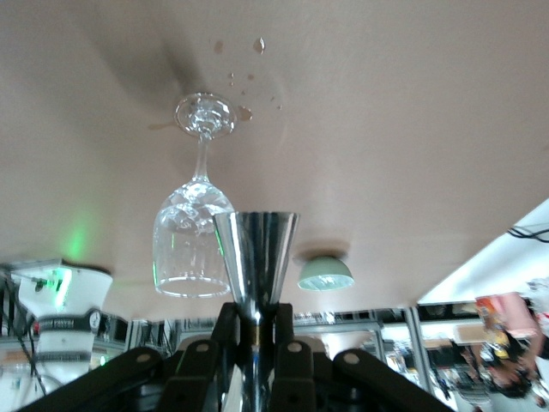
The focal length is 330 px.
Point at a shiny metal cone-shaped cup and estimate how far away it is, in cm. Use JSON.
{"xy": [254, 239], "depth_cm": 13.6}
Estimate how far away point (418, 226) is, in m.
0.664
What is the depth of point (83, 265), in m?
0.783
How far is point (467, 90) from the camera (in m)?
0.356
